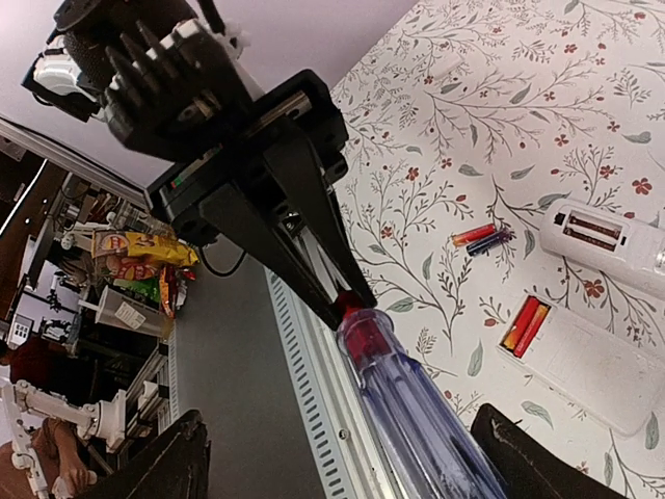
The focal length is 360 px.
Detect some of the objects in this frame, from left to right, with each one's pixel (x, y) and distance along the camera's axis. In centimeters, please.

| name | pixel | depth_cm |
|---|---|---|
| white plastic container | [113, 309] | 66.4 |
| orange battery | [479, 233] | 30.2 |
| orange battery | [520, 325] | 24.2 |
| orange battery | [541, 312] | 23.1 |
| white plastic container | [618, 384] | 17.6 |

